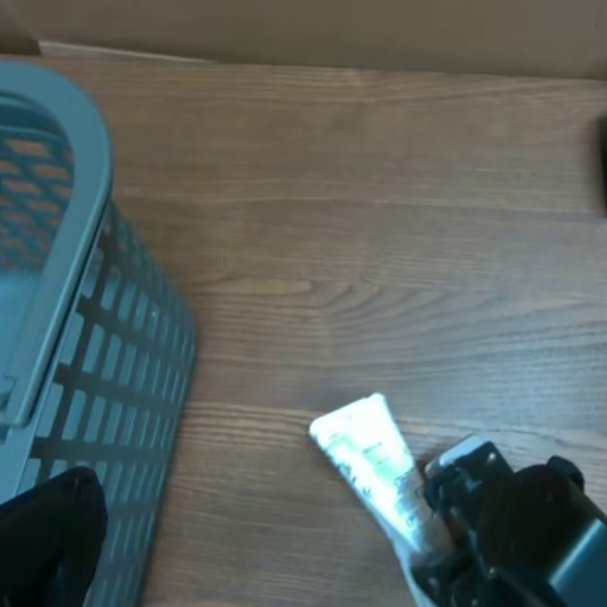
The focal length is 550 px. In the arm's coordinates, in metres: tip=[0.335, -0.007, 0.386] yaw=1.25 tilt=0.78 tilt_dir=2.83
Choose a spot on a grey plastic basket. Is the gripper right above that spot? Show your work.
Grey plastic basket: pixel (48, 376)
Going straight down, the gripper lands at: (384, 492)
Error right in the image ≈ -0.150 m
Error up in the image ≈ 0.048 m
Image right, in the arm's axes = (cos(yaw), sin(yaw)) = (cos(1.25), sin(1.25)) = (0.315, 0.949)
Image up, in the arm's axes = (-sin(yaw), cos(yaw)) = (-0.949, 0.315)
Move = error right × image right + error up × image up = -0.150 × (0.315, 0.949) + 0.048 × (-0.949, 0.315) = (-0.093, -0.127) m
New position = tip + move = (0.335, -0.007) + (-0.093, -0.127) = (0.242, -0.134) m
Length of the move = √((-0.093)² + (-0.127)²) = 0.157 m
Lined up (within 0.02 m)? 0.157 ≥ 0.02, so no
